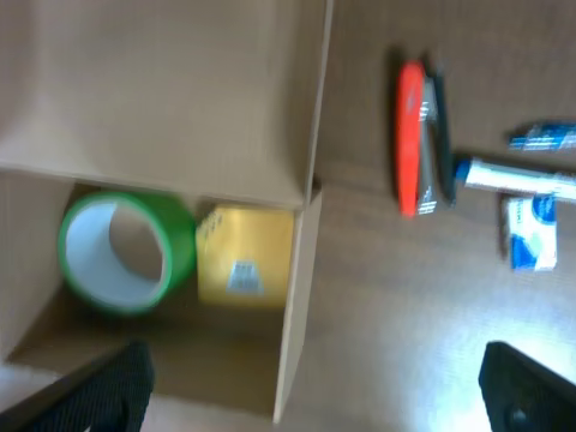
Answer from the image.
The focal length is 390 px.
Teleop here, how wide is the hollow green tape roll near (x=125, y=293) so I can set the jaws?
98 mm
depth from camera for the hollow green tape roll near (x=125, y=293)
307 mm
